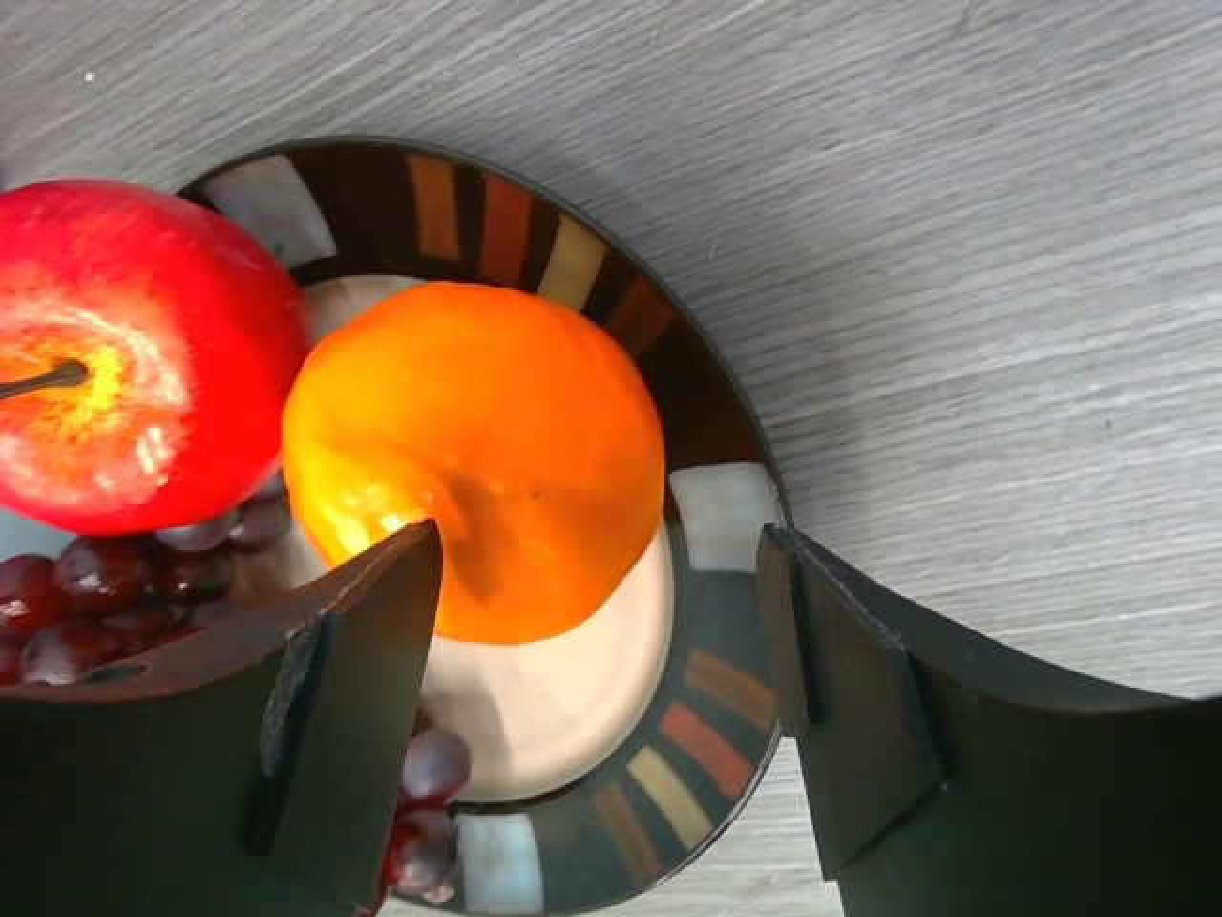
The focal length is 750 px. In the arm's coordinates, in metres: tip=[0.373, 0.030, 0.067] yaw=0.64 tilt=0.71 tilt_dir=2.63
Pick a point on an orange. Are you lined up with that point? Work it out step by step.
Orange: at (478, 459)
Going straight down, the gripper lands at: (599, 547)
Gap right in the image: about -0.015 m
Gap up in the image: about 0.021 m
Image right, in the arm's axes = (cos(yaw), sin(yaw)) = (cos(0.64), sin(0.64)) = (0.802, 0.597)
Image up, in the arm's axes = (-sin(yaw), cos(yaw)) = (-0.597, 0.802)
Move = gap right * image right + gap up * image up = -0.015 * (0.802, 0.597) + 0.021 * (-0.597, 0.802) = (-0.025, 0.008) m
New position = tip + move = (0.373, 0.030) + (-0.025, 0.008) = (0.348, 0.038) m
Length of the move = sqrt((-0.025)^2 + 0.008^2) = 0.026 m
Lined up (within 0.02 m)? 0.026 >= 0.02, so no
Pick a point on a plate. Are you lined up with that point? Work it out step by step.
Plate: at (734, 707)
Going straight down, the gripper lands at: (599, 547)
Gap right in the image: about 0.023 m
Gap up in the image: about -0.050 m
Image right, in the arm's axes = (cos(yaw), sin(yaw)) = (cos(0.64), sin(0.64)) = (0.802, 0.597)
Image up, in the arm's axes = (-sin(yaw), cos(yaw)) = (-0.597, 0.802)
Move = gap right * image right + gap up * image up = 0.023 * (0.802, 0.597) + (-0.050) * (-0.597, 0.802) = (0.048, -0.026) m
New position = tip + move = (0.373, 0.030) + (0.048, -0.026) = (0.421, 0.004) m
Length of the move = sqrt(0.048^2 + (-0.026)^2) = 0.055 m
Lined up (within 0.02 m)? 0.055 >= 0.02, so no
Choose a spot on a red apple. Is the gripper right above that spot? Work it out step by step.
Red apple: at (115, 354)
Going straight down, the gripper lands at: (599, 547)
Gap right in the image: about -0.088 m
Gap up in the image: about 0.038 m
Image right, in the arm's axes = (cos(yaw), sin(yaw)) = (cos(0.64), sin(0.64)) = (0.802, 0.597)
Image up, in the arm's axes = (-sin(yaw), cos(yaw)) = (-0.597, 0.802)
Move = gap right * image right + gap up * image up = -0.088 * (0.802, 0.597) + 0.038 * (-0.597, 0.802) = (-0.093, -0.022) m
New position = tip + move = (0.373, 0.030) + (-0.093, -0.022) = (0.280, 0.008) m
Length of the move = sqrt((-0.093)^2 + (-0.022)^2) = 0.096 m
Lined up (within 0.02 m)? 0.096 >= 0.02, so no
